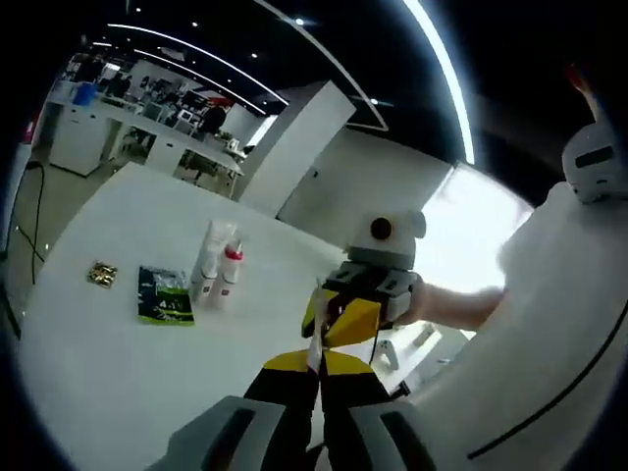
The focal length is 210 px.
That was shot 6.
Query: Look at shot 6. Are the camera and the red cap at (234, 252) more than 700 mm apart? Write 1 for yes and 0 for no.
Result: 0
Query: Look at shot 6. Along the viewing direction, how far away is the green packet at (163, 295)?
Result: 318 mm
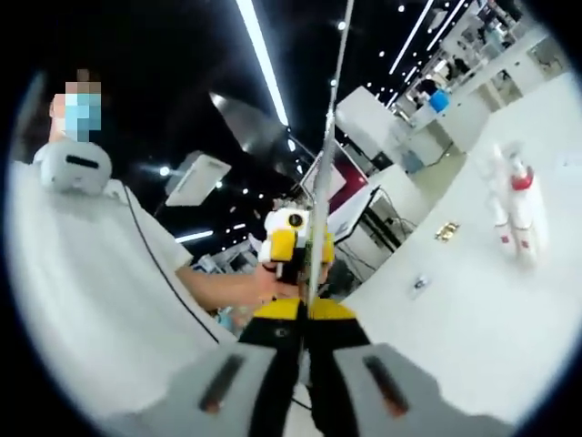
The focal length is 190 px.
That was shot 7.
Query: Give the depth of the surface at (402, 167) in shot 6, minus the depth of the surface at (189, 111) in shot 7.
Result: 722 mm
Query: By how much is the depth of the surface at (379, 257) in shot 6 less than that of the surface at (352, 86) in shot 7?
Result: 3889 mm
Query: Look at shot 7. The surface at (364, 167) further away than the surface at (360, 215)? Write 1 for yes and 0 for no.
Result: 1
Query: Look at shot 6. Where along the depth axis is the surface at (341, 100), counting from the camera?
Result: 2400 mm
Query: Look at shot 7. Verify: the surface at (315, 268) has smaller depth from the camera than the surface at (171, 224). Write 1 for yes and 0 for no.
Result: 1
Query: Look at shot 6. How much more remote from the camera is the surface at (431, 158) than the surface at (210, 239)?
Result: 2096 mm
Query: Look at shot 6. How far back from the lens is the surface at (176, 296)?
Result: 342 mm
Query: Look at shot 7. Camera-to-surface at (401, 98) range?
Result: 4077 mm
